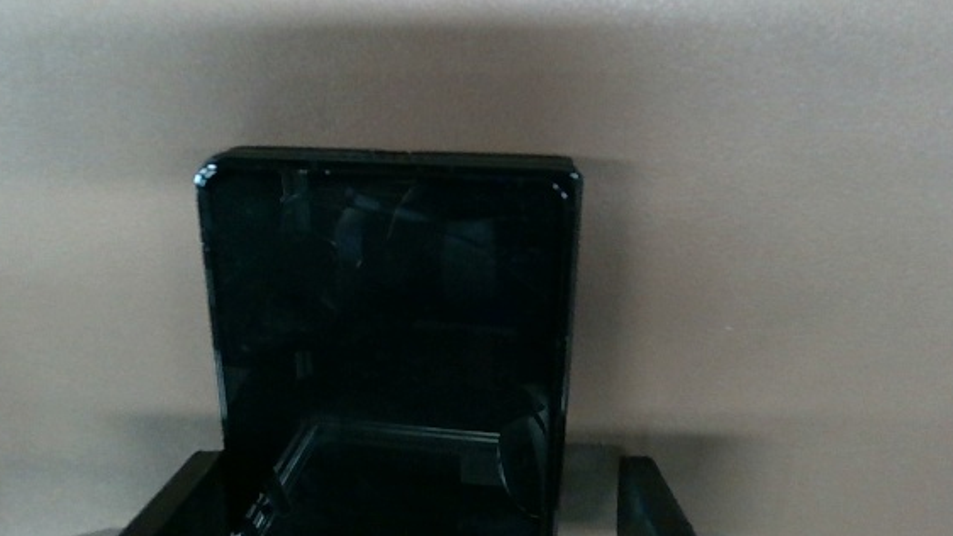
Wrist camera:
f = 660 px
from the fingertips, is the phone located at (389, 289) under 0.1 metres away Yep.
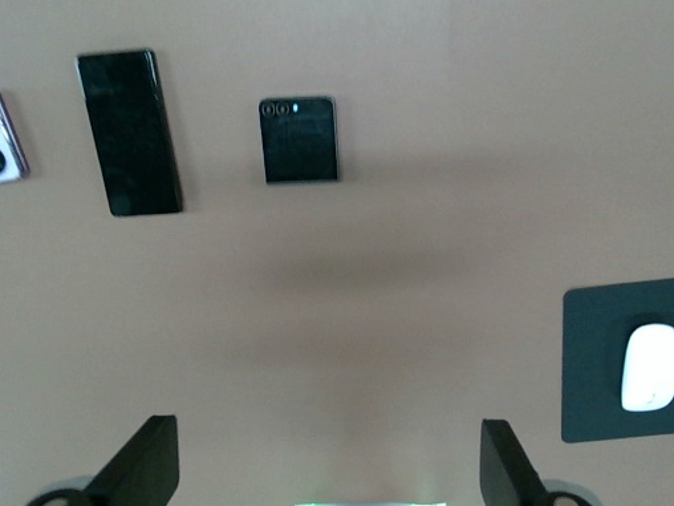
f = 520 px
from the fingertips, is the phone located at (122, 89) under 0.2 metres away Nope.
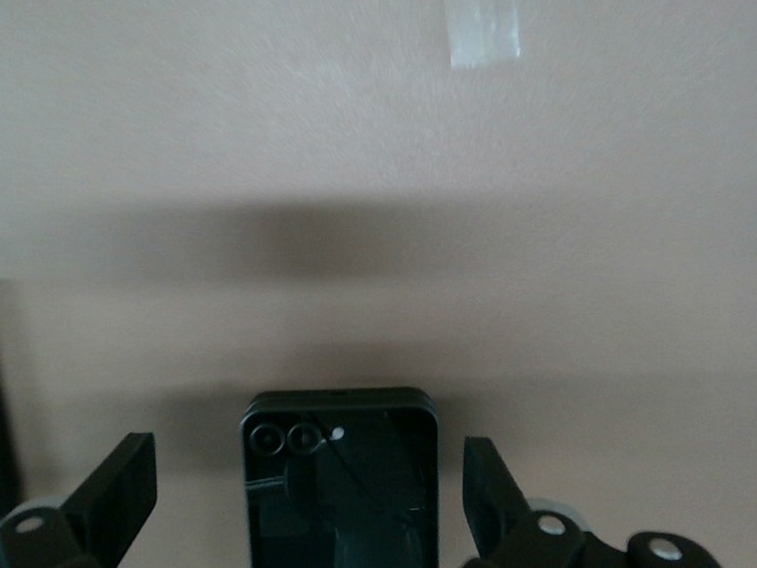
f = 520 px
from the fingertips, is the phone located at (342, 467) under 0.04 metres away Yep.
